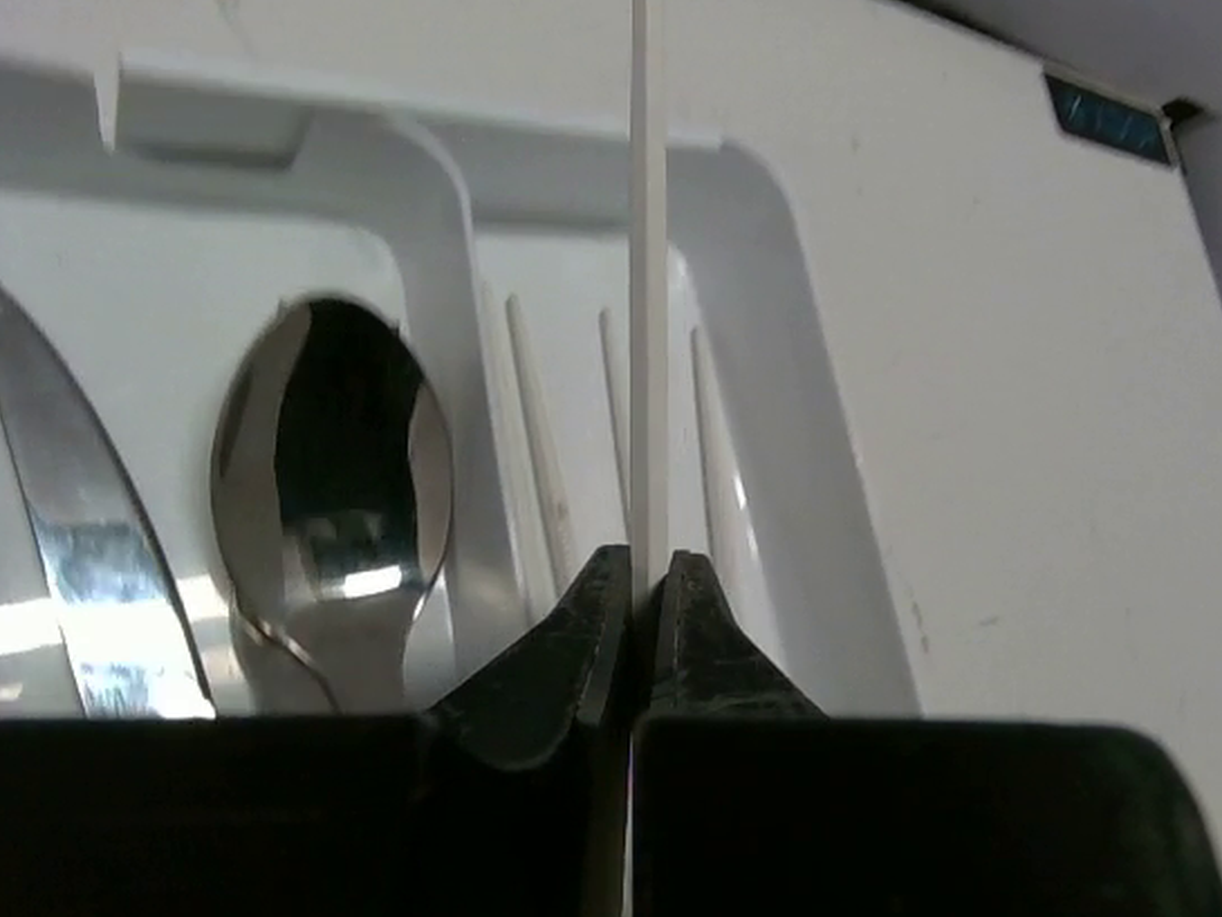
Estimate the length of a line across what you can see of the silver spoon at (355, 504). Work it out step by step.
Real size ≈ 3.8 cm
Endpoints: (211, 504), (451, 504)
Size in pixels = 451 - 211 = 240 px
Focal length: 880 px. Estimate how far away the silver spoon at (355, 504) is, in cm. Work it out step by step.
Depth = focal length * real size / size in pixels = 880 * 3.8 / 240 = 13.9 cm
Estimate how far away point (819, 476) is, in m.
0.22
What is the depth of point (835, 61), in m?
0.30
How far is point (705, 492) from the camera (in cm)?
22.3
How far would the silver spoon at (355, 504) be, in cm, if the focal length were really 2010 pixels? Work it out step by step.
Depth = focal length * real size / size in pixels = 2010 * 3.8 / 240 = 31.8 cm
